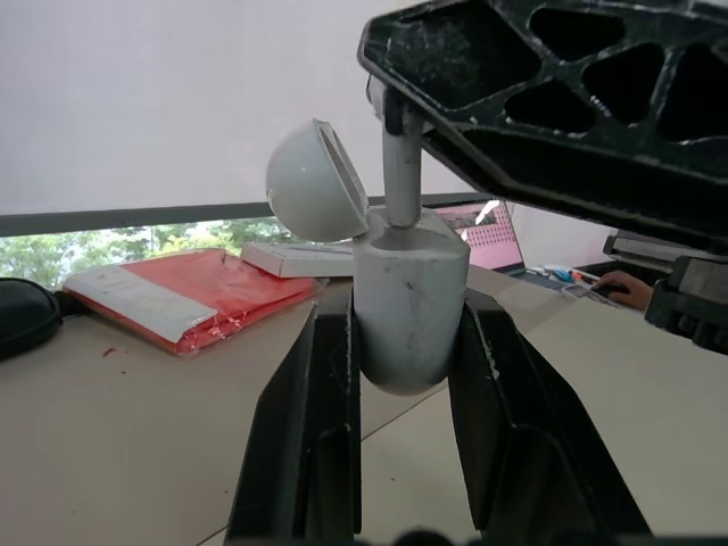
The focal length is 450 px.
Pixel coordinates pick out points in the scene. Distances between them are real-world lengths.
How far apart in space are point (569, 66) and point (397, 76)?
0.023 metres

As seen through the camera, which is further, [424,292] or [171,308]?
[171,308]

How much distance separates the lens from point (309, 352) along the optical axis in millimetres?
71

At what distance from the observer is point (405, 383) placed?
0.080 m

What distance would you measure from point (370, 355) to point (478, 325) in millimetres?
20

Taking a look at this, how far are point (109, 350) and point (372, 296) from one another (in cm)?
36.6

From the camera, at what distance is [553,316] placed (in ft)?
1.696

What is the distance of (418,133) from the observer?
7.1 cm

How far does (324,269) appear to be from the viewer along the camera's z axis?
0.559 meters

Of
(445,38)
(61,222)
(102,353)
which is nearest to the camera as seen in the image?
(445,38)

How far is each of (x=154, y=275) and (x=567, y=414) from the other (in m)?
0.469

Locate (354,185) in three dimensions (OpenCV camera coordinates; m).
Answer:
(-0.002, -0.015, 0.077)

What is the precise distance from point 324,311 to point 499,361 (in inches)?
1.22

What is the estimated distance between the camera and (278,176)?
0.076m

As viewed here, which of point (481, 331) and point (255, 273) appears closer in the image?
point (481, 331)

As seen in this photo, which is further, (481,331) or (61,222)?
(61,222)

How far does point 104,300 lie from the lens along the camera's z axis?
15.97 inches

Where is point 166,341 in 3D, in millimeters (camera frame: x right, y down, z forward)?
(-167, 58, 372)

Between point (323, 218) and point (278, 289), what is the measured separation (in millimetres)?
423

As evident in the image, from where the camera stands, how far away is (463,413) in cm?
7.5

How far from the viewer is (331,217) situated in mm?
77

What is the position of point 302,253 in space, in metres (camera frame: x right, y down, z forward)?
(-0.080, -0.024, 0.558)

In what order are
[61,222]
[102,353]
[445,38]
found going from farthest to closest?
[61,222] > [102,353] > [445,38]
